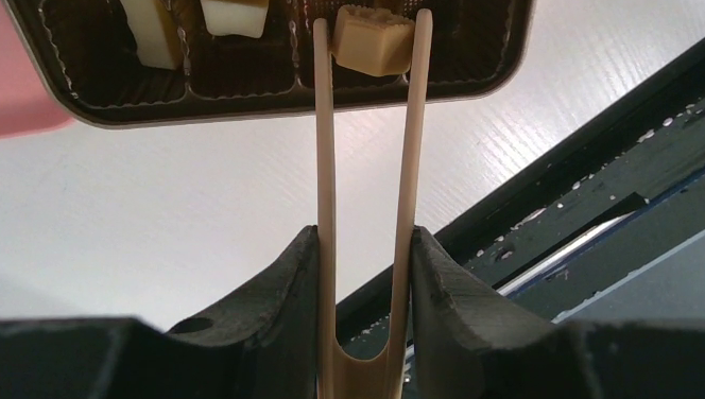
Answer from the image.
**Is the gap between the camera and point (175,128) smaller than 10 centimeters?**
No.

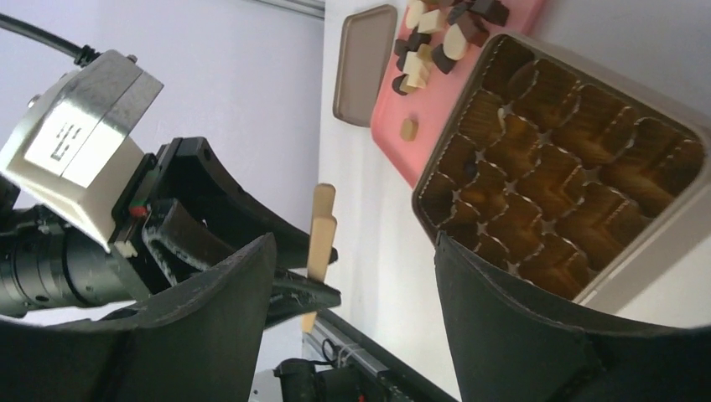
**Is the gap between the camera and point (347,371) smaller than 20 centimeters?**
No.

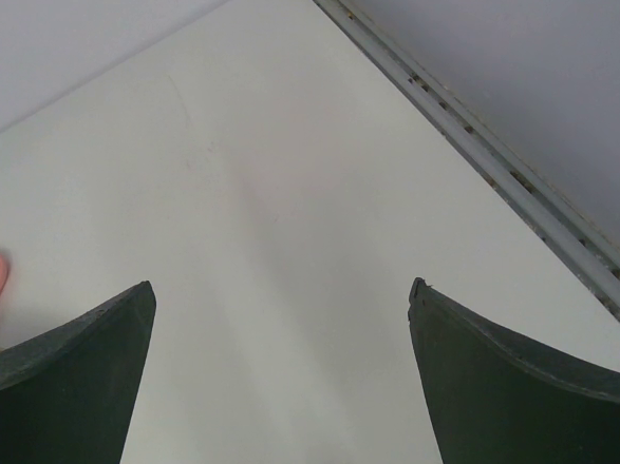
**Is the gap between the camera and point (524,264) smaller than 23 centimeters?**
No.

